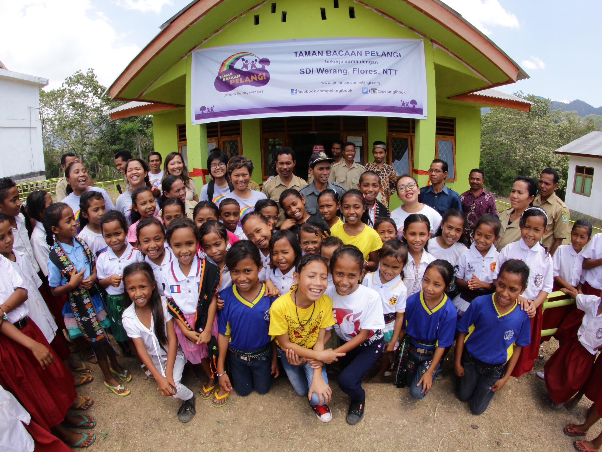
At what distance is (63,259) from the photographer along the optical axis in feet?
8.84

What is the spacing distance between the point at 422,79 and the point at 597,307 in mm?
3879

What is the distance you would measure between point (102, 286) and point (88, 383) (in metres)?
0.85

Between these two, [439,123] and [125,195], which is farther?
[439,123]

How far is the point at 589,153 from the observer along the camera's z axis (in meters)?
16.2

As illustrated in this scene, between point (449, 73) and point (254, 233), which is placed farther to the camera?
point (449, 73)

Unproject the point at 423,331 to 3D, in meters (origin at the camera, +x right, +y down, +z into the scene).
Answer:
(0.90, 0.78, 2.71)

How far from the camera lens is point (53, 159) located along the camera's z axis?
22.4 metres

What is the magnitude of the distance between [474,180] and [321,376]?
2970 millimetres

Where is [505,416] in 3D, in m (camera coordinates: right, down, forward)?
(1.50, 1.41, 2.72)

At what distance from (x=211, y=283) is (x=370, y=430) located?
151cm

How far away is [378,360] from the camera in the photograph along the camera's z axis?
127 inches

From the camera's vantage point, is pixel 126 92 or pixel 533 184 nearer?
pixel 533 184

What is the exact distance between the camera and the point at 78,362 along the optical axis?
10.4ft

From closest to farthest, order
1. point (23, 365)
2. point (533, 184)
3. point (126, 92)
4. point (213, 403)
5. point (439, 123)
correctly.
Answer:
point (23, 365), point (213, 403), point (533, 184), point (126, 92), point (439, 123)

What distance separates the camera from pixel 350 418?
2583 mm

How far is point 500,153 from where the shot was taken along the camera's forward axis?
21.9m

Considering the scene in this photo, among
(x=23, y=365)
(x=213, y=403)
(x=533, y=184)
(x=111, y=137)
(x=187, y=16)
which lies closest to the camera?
(x=23, y=365)

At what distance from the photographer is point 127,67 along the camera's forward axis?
18.5 ft

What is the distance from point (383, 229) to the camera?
3118 millimetres

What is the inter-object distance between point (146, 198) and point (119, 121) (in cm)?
2019

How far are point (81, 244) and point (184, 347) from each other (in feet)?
3.80

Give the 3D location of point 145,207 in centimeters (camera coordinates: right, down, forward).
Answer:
(-140, -16, 326)
